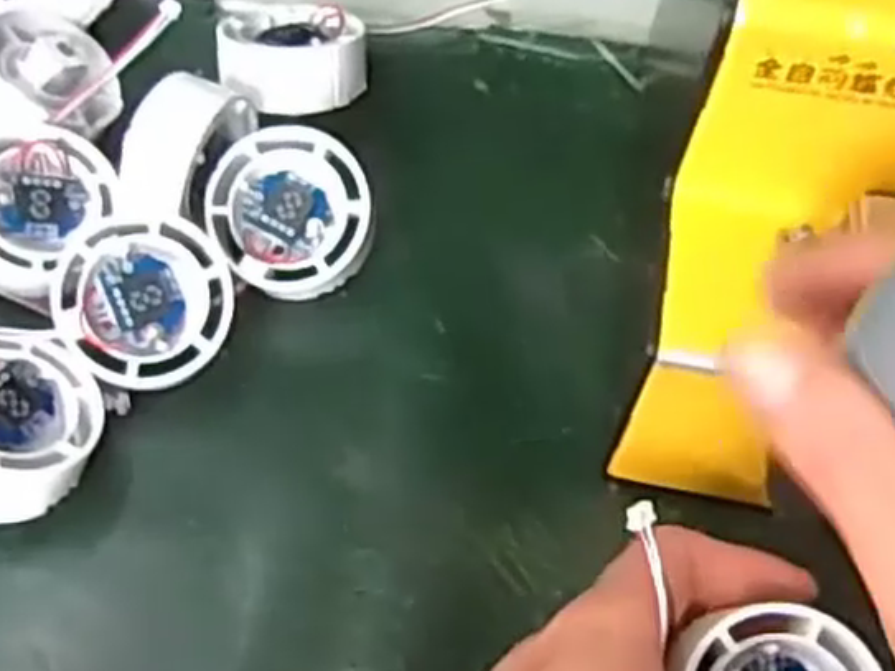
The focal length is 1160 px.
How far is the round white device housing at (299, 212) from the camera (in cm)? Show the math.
Edges: (288, 124), (288, 301)
Physical span ≈ 5.9 cm
Span in the image = 301 - 124 = 177 px
Distance = focal length · physical span / span in the image = 1160 · 5.9 / 177 = 38.7 cm
